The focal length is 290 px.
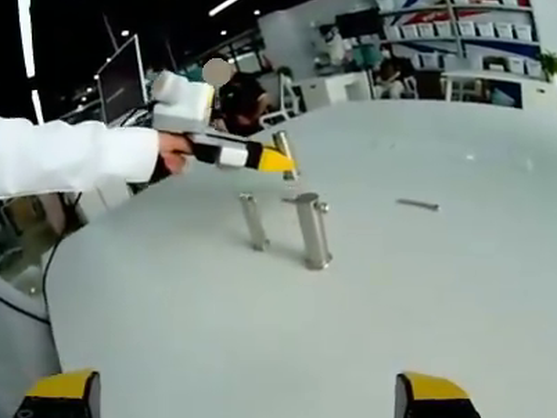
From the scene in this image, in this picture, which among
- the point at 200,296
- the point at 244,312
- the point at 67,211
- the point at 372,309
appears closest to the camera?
the point at 372,309

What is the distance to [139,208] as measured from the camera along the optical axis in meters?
0.55

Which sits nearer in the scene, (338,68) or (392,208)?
(392,208)

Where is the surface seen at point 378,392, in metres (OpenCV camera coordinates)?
(0.063, 0.102, 0.139)

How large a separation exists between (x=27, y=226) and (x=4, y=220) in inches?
19.43

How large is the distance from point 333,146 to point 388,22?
18.065ft

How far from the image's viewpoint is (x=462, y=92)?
140.71 inches

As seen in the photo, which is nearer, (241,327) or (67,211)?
(241,327)

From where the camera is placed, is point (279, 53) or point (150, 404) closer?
point (150, 404)

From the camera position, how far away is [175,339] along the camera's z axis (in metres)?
0.21

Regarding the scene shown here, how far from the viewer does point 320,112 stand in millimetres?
1006

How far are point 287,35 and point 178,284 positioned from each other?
606.3cm

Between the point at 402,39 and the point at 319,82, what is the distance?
2.68 m

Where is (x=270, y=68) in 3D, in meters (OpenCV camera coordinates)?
(-0.062, -2.813, 5.394)

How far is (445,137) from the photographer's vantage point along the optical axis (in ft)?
1.69

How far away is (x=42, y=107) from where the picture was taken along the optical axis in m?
3.59

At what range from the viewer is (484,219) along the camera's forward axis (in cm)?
26.0

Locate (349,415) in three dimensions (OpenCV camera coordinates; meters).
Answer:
(0.045, 0.112, 0.130)

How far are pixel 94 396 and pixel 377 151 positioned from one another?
524 millimetres

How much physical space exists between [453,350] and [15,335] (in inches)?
16.30

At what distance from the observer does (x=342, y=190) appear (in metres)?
0.39

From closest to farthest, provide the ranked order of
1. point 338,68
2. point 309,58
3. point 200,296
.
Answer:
point 200,296
point 338,68
point 309,58

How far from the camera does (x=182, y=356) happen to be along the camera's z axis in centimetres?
19.2
